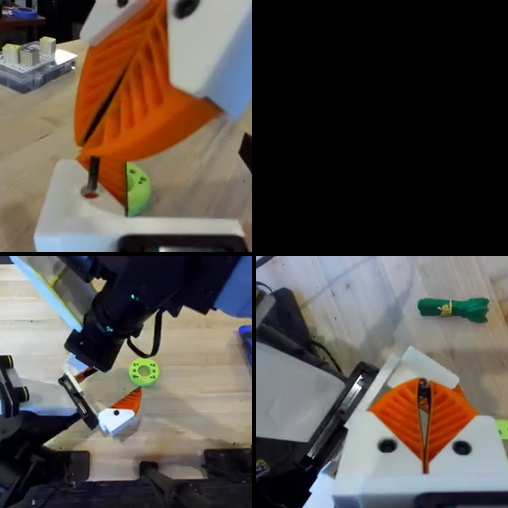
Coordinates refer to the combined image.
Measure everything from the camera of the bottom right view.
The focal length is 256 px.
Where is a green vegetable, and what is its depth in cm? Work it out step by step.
Location: (454, 308)
Edges: (419, 310), (488, 310)
Size in pixels = 488 − 419 = 69 px
Actual size ≈ 9.4 cm
Distance from the camera = focal length × actual size ÷ size in pixels = 256 × 9.4 ÷ 69 = 34.9 cm
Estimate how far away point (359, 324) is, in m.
0.39
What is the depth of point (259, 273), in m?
0.41
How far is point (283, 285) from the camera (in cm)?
40.3
